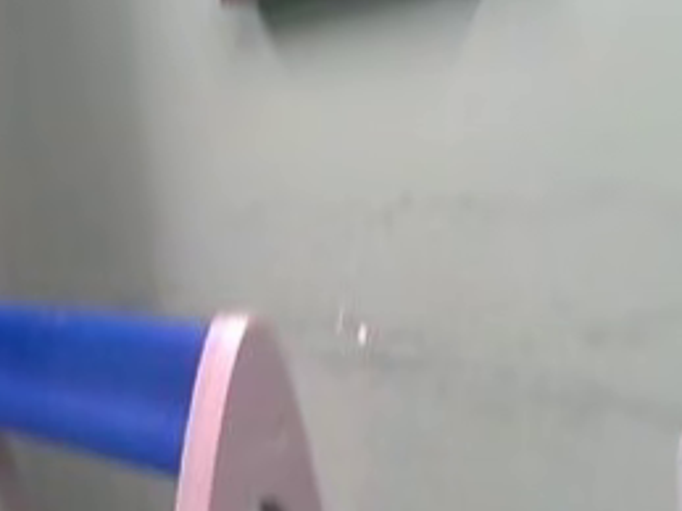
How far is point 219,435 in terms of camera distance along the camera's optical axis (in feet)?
1.396

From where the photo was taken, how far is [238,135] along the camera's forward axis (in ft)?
3.239

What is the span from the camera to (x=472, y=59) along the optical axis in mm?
810

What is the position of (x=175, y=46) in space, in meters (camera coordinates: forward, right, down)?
(1.038, -0.164, -0.204)

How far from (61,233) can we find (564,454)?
2.203 feet

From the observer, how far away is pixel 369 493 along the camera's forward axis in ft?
2.991

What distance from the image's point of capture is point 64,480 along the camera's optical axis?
4.202ft

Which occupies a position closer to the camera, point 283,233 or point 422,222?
point 422,222

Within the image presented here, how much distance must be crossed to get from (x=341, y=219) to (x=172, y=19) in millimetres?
287

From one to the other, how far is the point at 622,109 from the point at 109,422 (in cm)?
42.1

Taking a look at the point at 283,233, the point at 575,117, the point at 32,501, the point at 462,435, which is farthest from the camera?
the point at 283,233

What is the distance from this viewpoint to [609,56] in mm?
740

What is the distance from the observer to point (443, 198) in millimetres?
837

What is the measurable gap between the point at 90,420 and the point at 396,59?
458 millimetres

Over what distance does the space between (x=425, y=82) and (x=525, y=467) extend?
0.995 feet

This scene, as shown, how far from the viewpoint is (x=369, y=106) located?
87.9cm

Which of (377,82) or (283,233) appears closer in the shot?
(377,82)

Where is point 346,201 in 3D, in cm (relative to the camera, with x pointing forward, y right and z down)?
(90.4, 0.2, -4.4)

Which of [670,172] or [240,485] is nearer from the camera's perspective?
[240,485]

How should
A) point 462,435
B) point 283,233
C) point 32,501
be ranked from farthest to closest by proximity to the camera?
point 283,233, point 462,435, point 32,501

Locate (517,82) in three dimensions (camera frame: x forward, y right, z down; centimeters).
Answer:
(78.8, 12.1, -12.0)

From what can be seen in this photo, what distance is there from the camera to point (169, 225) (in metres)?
1.067

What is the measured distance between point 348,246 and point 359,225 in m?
0.021
